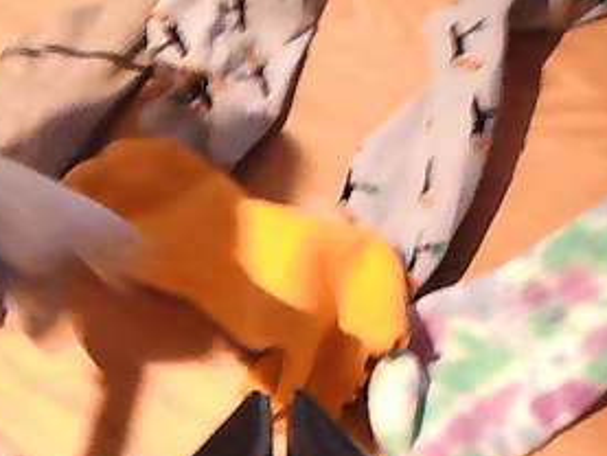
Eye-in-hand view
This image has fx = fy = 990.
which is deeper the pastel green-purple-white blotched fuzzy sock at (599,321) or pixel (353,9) Pixel (353,9) is farther.
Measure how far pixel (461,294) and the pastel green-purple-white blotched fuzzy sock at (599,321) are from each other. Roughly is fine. Roughly 6 centimetres in a straight line.
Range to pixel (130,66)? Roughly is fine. 51 centimetres, roughly.
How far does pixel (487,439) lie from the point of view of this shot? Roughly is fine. It's roughly 41 centimetres from the lens.
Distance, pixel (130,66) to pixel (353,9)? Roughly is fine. Roughly 12 centimetres.
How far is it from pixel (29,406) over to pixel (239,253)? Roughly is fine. They're about 13 centimetres apart.
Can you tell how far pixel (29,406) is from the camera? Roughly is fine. Somewhere near 46 centimetres.
